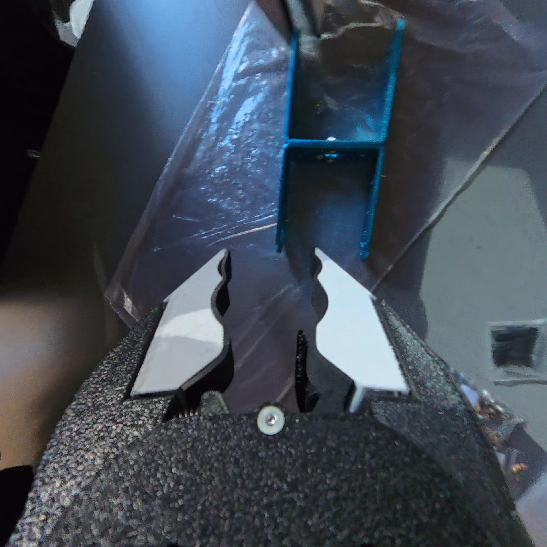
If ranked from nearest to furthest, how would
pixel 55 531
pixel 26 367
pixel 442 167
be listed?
pixel 55 531 → pixel 442 167 → pixel 26 367

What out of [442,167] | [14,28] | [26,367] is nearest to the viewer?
[442,167]

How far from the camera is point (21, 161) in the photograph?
0.635 ft

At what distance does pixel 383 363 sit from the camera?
0.068 m

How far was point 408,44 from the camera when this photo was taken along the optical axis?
0.137 metres

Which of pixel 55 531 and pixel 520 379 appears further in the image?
pixel 520 379

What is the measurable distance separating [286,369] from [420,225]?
13.8 cm

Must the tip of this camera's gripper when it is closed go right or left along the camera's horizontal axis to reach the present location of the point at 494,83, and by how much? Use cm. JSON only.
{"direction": "right", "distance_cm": 12.7}

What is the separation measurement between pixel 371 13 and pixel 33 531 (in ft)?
0.807

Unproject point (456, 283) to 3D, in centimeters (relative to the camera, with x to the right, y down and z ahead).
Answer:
(11.8, 0.6, 14.8)

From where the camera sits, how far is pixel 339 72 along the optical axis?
146 millimetres

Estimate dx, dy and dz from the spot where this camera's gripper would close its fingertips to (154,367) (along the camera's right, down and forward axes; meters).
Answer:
(-0.034, 0.043, -0.085)

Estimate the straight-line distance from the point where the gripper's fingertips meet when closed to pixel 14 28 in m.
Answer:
0.242

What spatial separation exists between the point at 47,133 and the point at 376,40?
260 mm

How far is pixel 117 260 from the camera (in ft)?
0.641

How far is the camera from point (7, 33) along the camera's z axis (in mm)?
160

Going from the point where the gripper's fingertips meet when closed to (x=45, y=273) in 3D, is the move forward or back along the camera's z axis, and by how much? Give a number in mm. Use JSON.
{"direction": "forward", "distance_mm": 60}

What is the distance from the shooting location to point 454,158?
14.0 cm

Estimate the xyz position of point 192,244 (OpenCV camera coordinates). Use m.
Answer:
(-0.064, -0.023, 0.181)

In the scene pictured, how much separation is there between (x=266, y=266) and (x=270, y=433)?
12.7cm

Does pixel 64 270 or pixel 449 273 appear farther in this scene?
pixel 64 270

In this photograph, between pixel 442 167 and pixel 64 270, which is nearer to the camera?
pixel 442 167

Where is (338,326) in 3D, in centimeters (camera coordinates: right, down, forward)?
(2.3, 1.9, 8.0)

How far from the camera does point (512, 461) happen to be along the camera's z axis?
0.153m

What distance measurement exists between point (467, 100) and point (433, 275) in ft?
0.345

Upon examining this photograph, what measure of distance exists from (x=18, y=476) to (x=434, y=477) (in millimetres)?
419

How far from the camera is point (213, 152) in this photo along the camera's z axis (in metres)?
0.168
